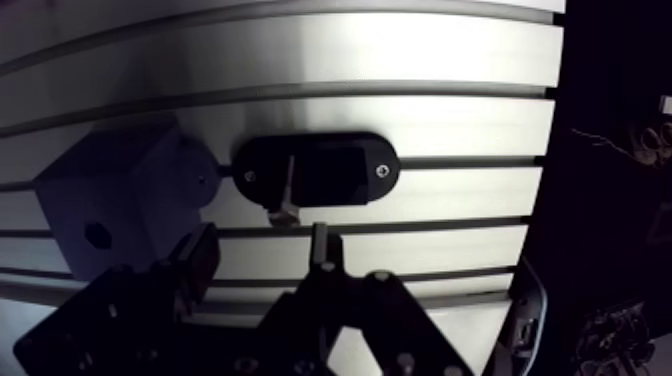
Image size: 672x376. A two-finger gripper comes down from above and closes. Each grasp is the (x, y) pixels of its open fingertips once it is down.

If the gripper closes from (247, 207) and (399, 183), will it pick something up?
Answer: Yes

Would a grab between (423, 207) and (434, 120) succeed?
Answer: No

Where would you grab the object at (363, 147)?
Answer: [[325, 130], [326, 223]]

